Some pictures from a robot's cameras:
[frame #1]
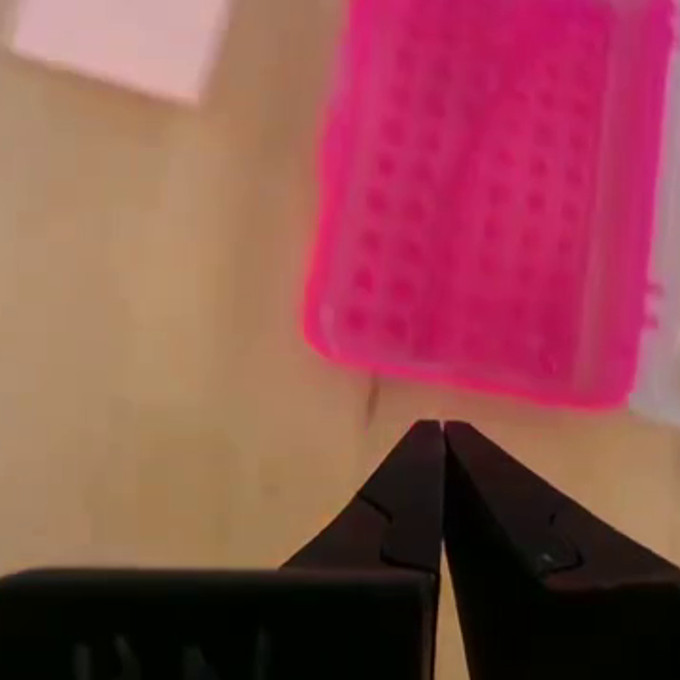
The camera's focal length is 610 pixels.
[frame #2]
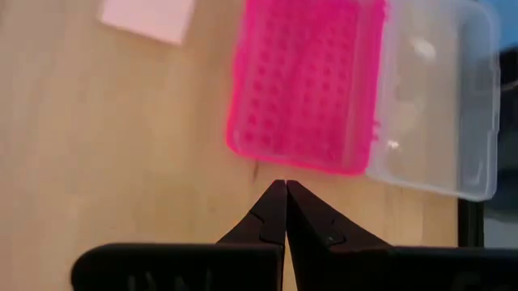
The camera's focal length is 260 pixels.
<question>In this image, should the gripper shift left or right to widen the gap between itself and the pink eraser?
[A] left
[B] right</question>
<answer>B</answer>
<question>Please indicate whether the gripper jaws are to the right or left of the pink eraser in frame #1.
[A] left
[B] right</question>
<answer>B</answer>
